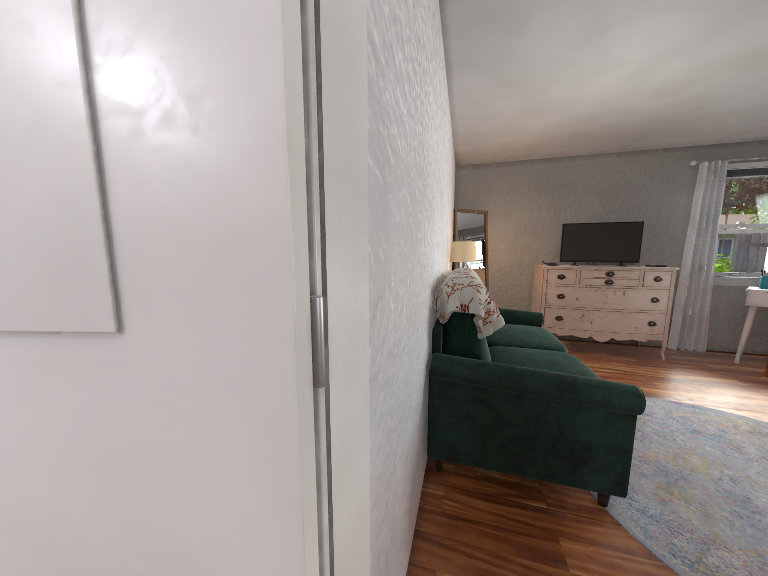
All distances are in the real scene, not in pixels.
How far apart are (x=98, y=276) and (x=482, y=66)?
2203 millimetres

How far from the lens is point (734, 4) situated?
4.204 feet

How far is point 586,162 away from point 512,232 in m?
1.104

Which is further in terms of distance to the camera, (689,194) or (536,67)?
(689,194)

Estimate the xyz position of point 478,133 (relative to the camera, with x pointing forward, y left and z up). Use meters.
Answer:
(2.665, -0.918, 1.501)

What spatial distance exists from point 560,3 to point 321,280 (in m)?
1.884

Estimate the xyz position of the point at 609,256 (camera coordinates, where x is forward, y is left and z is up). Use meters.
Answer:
(3.045, -2.503, 0.350)

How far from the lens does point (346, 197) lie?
0.970ft

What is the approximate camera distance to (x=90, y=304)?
7.45 inches

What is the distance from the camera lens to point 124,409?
203 mm

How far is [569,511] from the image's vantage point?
3.922ft

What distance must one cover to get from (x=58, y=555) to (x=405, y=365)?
67.2 centimetres

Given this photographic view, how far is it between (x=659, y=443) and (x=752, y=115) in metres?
2.881

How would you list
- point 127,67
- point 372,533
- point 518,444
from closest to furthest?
1. point 127,67
2. point 372,533
3. point 518,444

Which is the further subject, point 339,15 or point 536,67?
point 536,67

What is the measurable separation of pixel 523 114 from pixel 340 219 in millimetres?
2730

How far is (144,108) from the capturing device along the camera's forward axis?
0.175m

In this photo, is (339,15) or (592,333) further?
(592,333)

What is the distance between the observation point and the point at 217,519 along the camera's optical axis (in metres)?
0.212

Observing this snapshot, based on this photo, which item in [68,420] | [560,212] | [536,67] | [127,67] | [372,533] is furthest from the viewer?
[560,212]

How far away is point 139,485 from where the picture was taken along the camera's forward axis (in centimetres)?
21.1

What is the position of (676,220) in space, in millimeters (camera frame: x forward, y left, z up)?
(3083, -3287, 759)

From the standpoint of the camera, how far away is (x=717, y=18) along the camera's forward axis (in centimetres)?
135.8
